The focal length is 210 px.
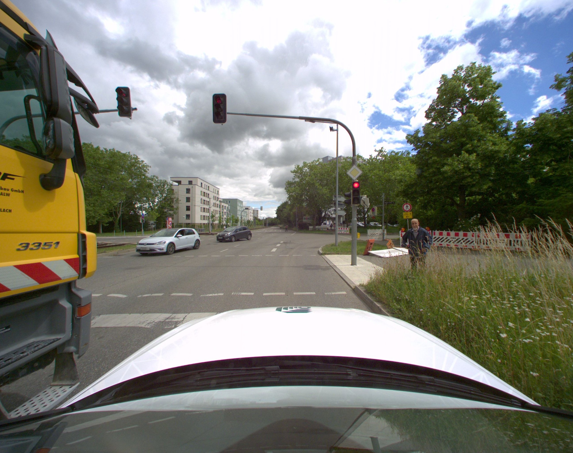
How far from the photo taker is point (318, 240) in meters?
20.8

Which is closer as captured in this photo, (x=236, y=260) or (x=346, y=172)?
(x=346, y=172)

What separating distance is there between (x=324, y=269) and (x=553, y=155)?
44.2ft

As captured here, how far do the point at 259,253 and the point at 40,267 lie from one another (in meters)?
10.3

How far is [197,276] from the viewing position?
21.9 ft

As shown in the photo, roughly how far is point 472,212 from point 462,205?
161cm

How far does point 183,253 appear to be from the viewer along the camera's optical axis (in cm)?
1226

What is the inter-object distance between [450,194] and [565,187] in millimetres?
5232

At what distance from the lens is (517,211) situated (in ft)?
38.7

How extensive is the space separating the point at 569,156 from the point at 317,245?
14.1 m

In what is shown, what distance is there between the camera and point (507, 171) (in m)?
12.3

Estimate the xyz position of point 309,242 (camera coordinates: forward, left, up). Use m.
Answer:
(18.65, -1.66, -1.48)

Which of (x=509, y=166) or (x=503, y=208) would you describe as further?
(x=503, y=208)

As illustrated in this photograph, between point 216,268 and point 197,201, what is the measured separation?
237 feet

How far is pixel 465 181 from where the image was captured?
1220cm

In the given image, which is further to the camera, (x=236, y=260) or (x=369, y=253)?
(x=369, y=253)

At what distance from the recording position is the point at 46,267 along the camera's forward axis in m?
1.45

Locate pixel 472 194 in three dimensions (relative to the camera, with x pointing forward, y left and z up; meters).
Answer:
(15.39, -13.08, 2.14)

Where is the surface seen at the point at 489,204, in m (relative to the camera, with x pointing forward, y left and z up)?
(14.99, -13.92, 1.41)

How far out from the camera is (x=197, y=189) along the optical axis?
240ft

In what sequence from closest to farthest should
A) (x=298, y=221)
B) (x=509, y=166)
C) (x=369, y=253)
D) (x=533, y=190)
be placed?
(x=369, y=253)
(x=533, y=190)
(x=509, y=166)
(x=298, y=221)

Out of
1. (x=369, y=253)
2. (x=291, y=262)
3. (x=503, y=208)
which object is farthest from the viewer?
(x=503, y=208)

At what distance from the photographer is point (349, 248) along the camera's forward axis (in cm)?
1268
